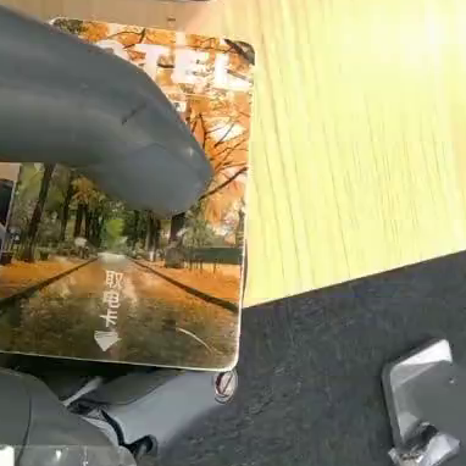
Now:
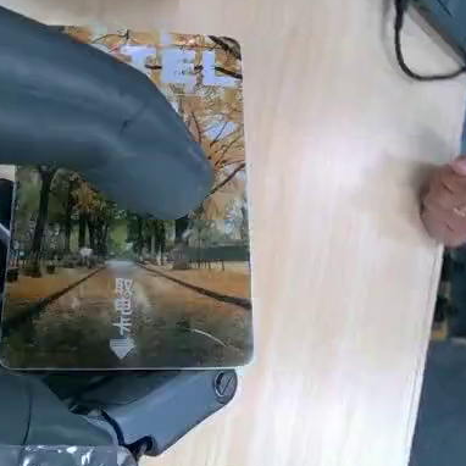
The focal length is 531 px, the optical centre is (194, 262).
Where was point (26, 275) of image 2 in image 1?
moved
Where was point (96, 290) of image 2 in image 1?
moved
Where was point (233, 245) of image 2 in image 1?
moved
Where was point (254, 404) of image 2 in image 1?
[461, 86]
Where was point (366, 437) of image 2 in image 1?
out of view
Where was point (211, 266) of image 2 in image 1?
moved
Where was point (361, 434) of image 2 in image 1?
out of view
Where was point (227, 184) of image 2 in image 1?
moved
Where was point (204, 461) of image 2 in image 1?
[432, 143]
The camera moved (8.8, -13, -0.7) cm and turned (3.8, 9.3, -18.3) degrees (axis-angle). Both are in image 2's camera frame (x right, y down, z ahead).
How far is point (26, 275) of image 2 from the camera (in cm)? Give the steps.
Same point in image 1: it moved, so can't triangulate
Depth: about 11.4 cm
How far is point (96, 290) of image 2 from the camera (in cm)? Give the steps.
Same point in image 1: it moved, so can't triangulate
Depth: about 11.4 cm
